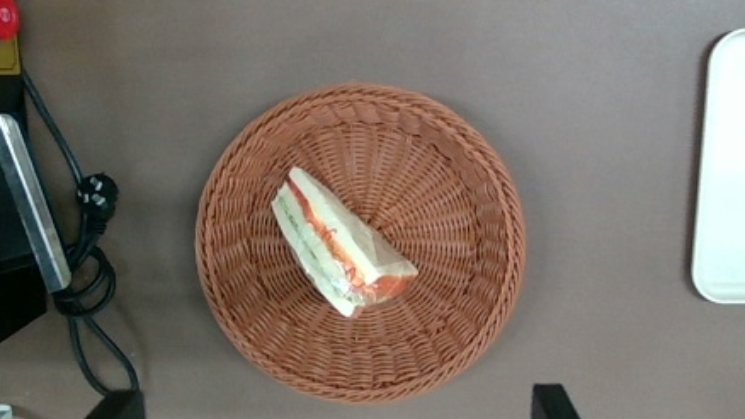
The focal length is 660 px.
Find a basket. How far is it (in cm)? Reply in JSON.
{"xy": [403, 160], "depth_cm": 62.0}
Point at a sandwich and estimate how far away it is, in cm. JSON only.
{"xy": [346, 258], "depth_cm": 53.3}
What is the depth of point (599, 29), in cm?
61.3
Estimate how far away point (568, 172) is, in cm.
63.4
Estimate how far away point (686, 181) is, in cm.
63.6
